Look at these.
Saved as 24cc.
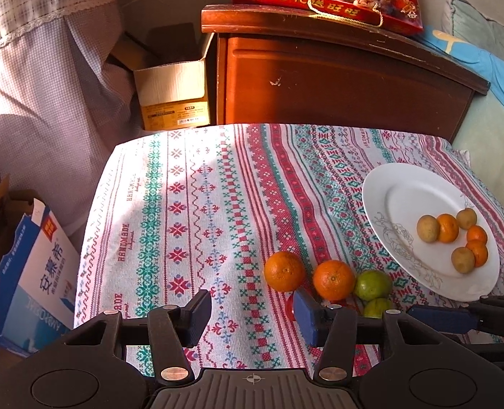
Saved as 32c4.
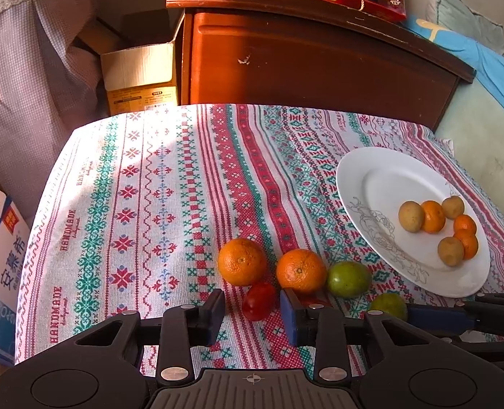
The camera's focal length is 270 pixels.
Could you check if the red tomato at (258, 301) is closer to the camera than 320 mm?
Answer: Yes.
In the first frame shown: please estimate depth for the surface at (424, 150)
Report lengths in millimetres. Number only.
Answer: 390
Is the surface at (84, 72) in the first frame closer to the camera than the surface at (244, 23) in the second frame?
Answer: No.
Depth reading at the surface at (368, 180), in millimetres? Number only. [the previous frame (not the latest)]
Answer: 292
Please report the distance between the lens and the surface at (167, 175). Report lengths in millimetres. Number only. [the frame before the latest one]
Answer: 291
